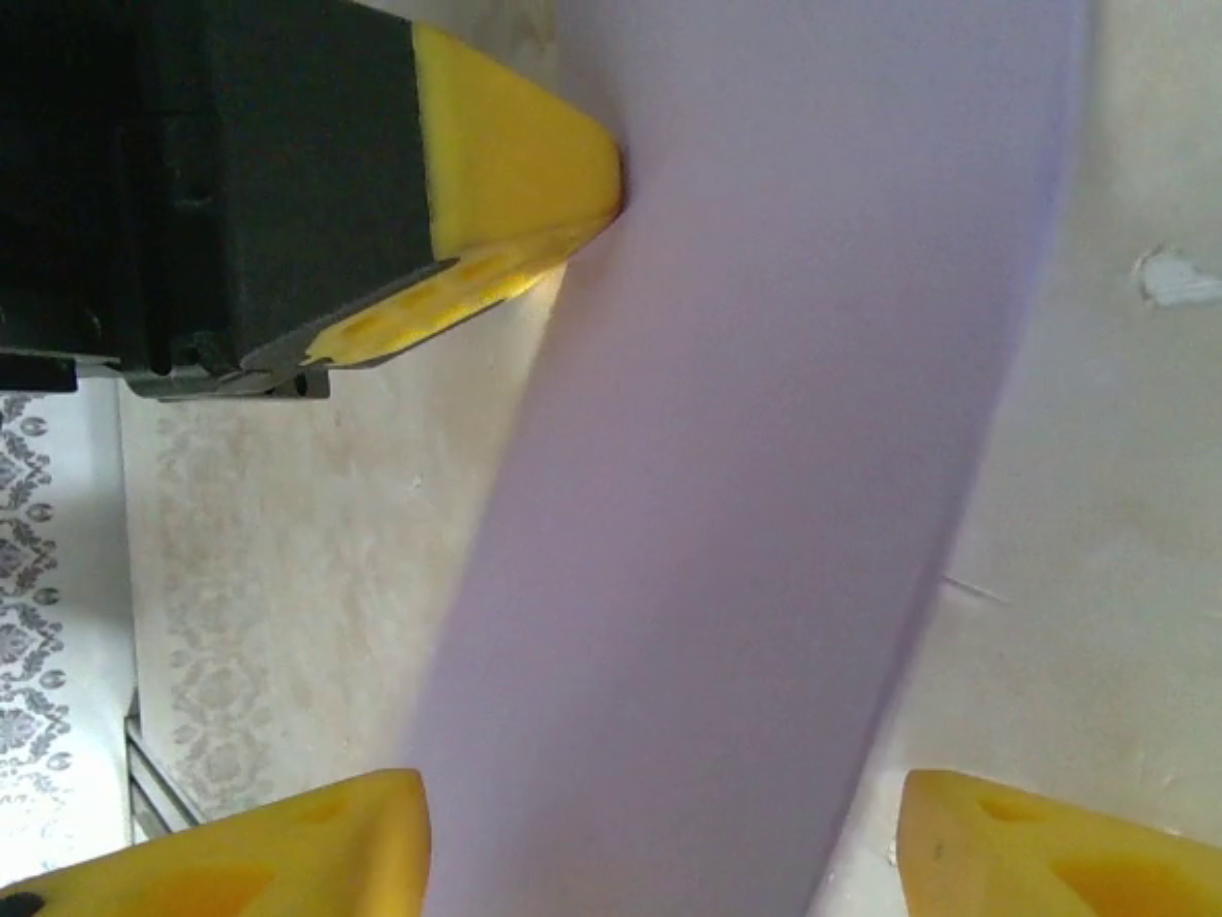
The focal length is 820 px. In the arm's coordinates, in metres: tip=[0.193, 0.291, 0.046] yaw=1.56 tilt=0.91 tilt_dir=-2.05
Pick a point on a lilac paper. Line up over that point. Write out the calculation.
Lilac paper: at (686, 620)
Spot straight below the gripper: (861, 732)
Gap right in the image ≈ -0.036 m
Gap up in the image ≈ 0.011 m
Image right, in the arm's axes = (cos(yaw), sin(yaw)) = (cos(1.56), sin(1.56)) = (0.011, 1.000)
Image up, in the arm's axes = (-sin(yaw), cos(yaw)) = (-1.000, 0.011)
Move = gap right · image right + gap up · image up = -0.036 · (0.011, 1.000) + 0.011 · (-1.000, 0.011) = (-0.011, -0.036) m
Goal = tip + move = (0.193, 0.291) + (-0.011, -0.036) = (0.182, 0.255) m
Length of the move = √((-0.011)² + (-0.036)²) = 0.038 m
Lined up before the move (within 0.02 m)? 0.038 ≥ 0.02, so no
